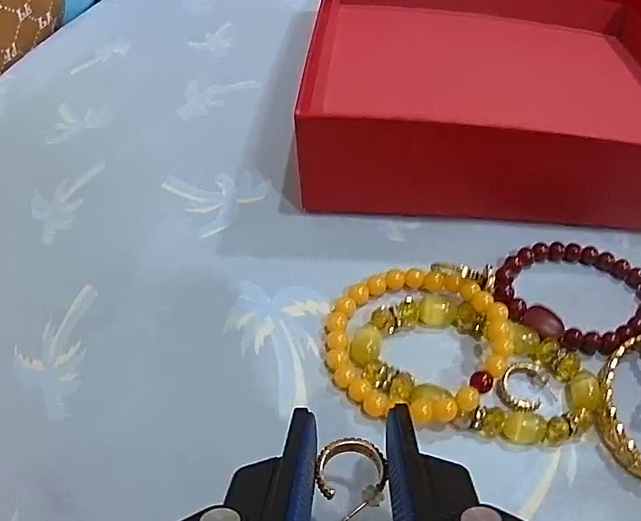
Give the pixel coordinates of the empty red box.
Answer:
[535, 178]

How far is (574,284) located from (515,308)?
0.113 feet

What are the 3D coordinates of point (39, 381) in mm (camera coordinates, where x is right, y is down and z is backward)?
(-103, 42, -166)

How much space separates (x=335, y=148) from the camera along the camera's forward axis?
0.616 feet

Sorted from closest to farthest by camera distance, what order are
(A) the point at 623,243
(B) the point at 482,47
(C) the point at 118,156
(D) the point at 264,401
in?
(D) the point at 264,401 < (A) the point at 623,243 < (C) the point at 118,156 < (B) the point at 482,47

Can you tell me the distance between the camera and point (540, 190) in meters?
0.193

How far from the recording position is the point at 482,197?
0.200 metres

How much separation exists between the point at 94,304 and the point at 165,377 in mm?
47

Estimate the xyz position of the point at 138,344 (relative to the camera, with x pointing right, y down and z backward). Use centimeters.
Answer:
(-6.6, 2.9, -17.7)

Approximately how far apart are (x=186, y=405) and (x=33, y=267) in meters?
0.102

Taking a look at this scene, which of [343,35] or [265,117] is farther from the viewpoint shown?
[343,35]

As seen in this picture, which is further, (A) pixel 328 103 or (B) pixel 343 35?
(B) pixel 343 35

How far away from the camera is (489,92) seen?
0.910 feet

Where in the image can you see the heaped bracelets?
(518, 355)

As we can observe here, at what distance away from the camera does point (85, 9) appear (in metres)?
0.424

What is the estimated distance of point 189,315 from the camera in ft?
0.605

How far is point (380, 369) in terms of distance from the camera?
0.163 meters

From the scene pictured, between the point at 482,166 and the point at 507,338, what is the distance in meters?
0.068

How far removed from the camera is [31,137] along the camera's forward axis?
268 mm

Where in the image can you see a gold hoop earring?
(340, 471)
